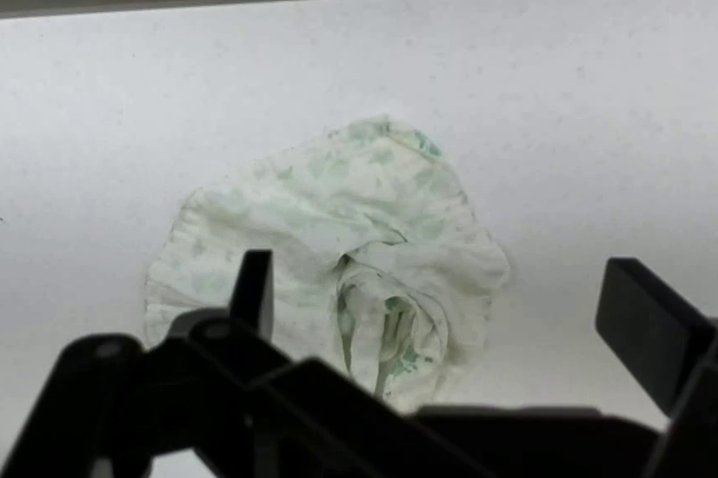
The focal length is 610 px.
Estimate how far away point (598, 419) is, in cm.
9.6
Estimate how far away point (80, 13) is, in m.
0.360
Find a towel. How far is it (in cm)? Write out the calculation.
Pixel: (324, 213)
Edges: (181, 207), (498, 291)
Apparent size = √((498 − 181)² + (291 − 207)²) = 328 px
Actual size ≈ 22.3 cm
Depth = focal length × actual size ÷ apparent size = 610 × 22.3 ÷ 328 = 41.5 cm
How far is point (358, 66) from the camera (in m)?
0.362
